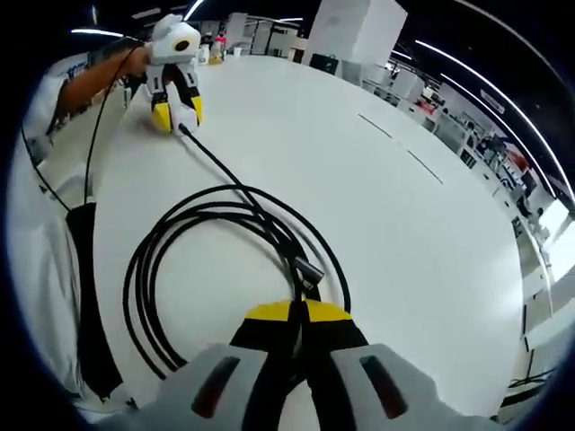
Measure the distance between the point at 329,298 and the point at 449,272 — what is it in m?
0.18

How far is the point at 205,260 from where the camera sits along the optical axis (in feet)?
0.43

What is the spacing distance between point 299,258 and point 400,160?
1.054 ft

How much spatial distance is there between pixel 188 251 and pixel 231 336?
0.07 meters

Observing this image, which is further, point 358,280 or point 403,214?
point 403,214

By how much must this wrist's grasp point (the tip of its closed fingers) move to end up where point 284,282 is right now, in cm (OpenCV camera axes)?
(-2.2, -0.7, 1.1)

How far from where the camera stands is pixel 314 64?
2.26 meters

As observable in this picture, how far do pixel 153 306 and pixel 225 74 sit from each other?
0.74 metres

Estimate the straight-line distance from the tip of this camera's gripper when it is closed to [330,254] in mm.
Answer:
38

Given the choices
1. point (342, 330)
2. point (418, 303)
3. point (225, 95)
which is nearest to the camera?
point (342, 330)

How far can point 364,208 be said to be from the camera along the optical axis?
0.21 m

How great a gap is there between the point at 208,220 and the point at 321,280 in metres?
0.11

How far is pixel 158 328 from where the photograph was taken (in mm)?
89

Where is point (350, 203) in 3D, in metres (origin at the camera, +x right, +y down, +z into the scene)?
(0.060, -0.018, 0.211)

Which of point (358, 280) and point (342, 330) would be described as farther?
point (358, 280)

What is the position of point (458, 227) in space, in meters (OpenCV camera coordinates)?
(0.292, 0.015, 0.254)

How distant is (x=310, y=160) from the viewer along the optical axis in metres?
0.24

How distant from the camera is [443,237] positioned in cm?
22.3

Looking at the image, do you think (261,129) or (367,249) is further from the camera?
(261,129)

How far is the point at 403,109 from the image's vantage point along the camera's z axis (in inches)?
71.73

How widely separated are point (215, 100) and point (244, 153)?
0.23m

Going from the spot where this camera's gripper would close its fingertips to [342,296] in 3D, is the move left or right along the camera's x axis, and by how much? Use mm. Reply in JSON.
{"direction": "right", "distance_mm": 24}

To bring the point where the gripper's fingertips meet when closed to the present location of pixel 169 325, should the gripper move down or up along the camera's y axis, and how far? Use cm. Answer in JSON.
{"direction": "down", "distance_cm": 1.9}

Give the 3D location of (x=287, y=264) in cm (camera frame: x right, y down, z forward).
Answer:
(-0.8, 3.6, 14.9)

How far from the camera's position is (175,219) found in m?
0.14

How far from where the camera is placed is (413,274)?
0.556 feet

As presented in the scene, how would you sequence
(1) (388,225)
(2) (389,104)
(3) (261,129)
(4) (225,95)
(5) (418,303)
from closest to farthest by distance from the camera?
(5) (418,303), (1) (388,225), (3) (261,129), (4) (225,95), (2) (389,104)
